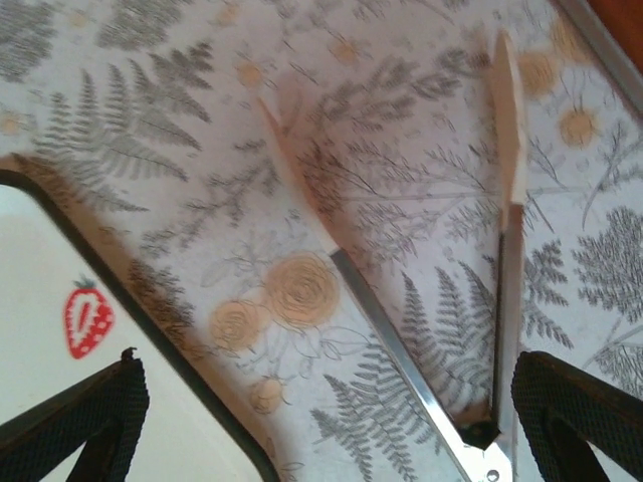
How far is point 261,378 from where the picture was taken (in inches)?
8.07

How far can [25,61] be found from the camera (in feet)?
0.806

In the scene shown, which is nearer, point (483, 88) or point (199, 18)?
point (483, 88)

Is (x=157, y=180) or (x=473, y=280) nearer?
(x=473, y=280)

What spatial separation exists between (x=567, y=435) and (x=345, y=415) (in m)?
0.132

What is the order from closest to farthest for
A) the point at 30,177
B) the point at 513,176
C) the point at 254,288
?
the point at 513,176 < the point at 254,288 < the point at 30,177

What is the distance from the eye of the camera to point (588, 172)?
8.15 inches

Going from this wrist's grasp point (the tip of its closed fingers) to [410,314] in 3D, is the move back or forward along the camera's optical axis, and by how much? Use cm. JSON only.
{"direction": "forward", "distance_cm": 10.8}

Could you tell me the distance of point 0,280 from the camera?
220 mm

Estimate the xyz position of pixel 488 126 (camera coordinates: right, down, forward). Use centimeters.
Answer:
(9.2, -6.6, 21.5)

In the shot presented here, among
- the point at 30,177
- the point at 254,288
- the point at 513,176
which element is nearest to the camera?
the point at 513,176

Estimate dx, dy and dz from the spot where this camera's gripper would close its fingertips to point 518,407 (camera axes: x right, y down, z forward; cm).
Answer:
(4.7, 0.9, 0.2)

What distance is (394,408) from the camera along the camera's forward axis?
7.77 inches

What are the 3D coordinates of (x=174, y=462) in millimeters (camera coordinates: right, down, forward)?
(-77, 112, 199)

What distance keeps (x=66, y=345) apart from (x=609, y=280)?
0.951 feet

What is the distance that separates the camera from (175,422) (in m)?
0.202

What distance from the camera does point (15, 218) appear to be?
0.729 ft

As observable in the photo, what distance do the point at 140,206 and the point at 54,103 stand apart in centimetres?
9.0

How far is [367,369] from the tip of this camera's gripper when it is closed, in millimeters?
112

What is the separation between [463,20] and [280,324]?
7.99 inches

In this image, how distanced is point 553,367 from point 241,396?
162 millimetres

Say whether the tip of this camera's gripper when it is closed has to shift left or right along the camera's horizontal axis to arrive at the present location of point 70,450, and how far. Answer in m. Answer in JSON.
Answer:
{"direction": "left", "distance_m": 0.047}

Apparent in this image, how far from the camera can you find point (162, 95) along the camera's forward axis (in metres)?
0.234

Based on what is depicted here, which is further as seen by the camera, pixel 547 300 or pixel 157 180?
pixel 157 180

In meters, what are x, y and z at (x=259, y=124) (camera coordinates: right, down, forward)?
(-0.037, -0.070, 0.226)

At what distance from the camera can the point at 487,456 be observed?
0.174m
